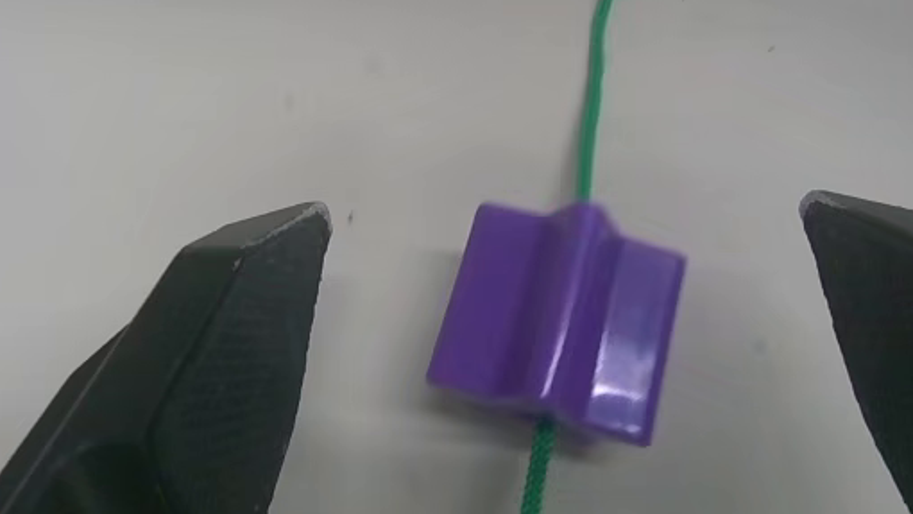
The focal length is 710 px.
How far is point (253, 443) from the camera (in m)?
0.07
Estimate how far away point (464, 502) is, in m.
0.10
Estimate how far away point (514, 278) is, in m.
0.10
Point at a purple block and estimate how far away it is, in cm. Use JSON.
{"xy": [557, 328], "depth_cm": 9.2}
